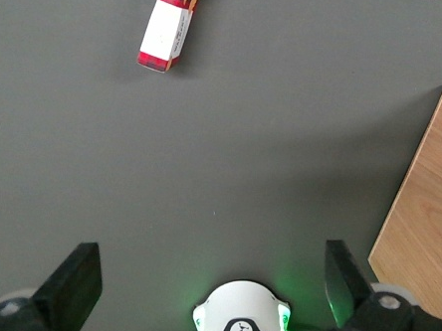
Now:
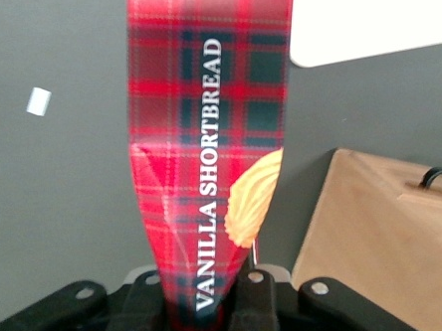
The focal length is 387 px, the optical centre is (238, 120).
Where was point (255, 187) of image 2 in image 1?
moved
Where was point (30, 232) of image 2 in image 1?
[157, 136]
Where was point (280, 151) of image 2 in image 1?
moved
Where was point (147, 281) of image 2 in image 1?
on the gripper
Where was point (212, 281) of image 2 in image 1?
moved
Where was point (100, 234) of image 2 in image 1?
[216, 146]
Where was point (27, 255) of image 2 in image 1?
[152, 159]
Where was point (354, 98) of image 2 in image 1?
out of view
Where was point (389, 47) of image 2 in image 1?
out of view
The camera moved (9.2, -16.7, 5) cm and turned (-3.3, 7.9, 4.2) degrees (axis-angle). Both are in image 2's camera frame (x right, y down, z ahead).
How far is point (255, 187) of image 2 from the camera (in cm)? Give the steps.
Same point in image 1: it moved, so can't triangulate
Depth ≈ 9.7 cm
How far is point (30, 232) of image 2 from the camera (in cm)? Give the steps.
Same point in image 1: (157, 136)
Lens distortion: small
With the camera's turn undone = (157, 136) rotated by (3.3, -7.9, -4.2) degrees = (100, 122)
Disparity in y = 122 − 232 = -110 px
Pixels from centre = 122 − 120 = 2 px
Depth = (focal length × move down − pixels from centre × move ahead) ÷ disparity = (387 × (-16.7) − 2 × 5) ÷ (-110) = (-6462.9 − 10) ÷ (-110) = -6472.9 ÷ (-110) = 58.8 cm
